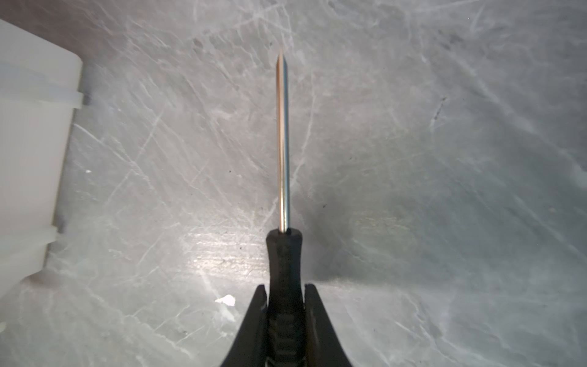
point-to-point distance the surface at (516, 311)–the surface at (287, 68) = 18.7 cm
depth excess of the surface at (74, 279) over the surface at (516, 311) = 3.3 cm
the surface at (411, 254) camera range = 12.2 cm
distance from the surface at (348, 13) to the surface at (74, 279) = 25.0 cm
viewer distance to the surface at (348, 13) = 11.9 cm
distance from the surface at (411, 254) to the surface at (510, 110) = 9.0 cm
